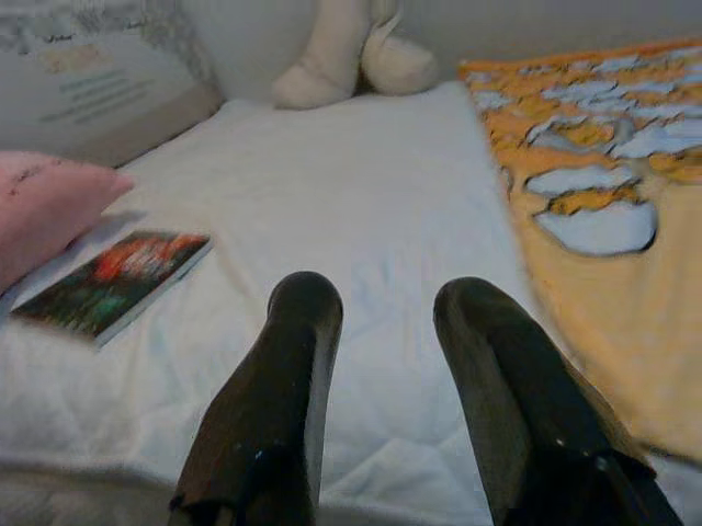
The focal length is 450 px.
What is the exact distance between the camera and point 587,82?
992 mm

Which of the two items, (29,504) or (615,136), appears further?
(615,136)

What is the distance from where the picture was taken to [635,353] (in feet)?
1.117

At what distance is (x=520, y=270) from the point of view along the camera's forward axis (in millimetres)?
457

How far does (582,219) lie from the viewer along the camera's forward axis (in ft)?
1.644

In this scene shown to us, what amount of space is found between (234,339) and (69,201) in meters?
0.354

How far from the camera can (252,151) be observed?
36.57 inches

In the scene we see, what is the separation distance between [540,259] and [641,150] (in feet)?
1.042

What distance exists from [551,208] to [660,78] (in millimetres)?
670

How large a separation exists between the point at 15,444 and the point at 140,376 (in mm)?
138

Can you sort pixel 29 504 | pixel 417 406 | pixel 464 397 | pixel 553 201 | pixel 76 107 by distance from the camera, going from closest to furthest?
1. pixel 464 397
2. pixel 417 406
3. pixel 29 504
4. pixel 553 201
5. pixel 76 107

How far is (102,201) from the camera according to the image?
649 mm

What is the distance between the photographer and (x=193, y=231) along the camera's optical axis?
2.079 feet

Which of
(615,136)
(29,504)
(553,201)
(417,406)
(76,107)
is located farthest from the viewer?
(76,107)

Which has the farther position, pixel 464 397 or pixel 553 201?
pixel 553 201

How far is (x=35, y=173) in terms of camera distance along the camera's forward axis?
0.577m

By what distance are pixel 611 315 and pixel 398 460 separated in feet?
0.694

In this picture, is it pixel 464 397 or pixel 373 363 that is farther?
pixel 373 363

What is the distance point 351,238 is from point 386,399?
24.8cm

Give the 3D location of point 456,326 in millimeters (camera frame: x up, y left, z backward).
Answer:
(-13, -21, -90)

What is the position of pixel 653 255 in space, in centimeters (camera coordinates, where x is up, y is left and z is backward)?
(0.8, -28.1, -41.6)

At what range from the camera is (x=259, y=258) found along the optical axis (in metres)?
0.548

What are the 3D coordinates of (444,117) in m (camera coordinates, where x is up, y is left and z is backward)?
(0.310, -0.190, -0.938)
